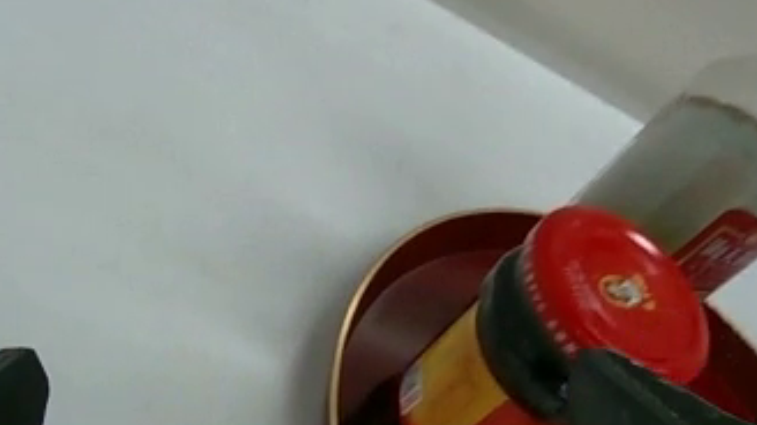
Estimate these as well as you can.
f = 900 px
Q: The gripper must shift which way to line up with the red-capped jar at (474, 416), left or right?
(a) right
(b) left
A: a
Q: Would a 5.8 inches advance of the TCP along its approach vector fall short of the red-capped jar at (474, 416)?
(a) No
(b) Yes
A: a
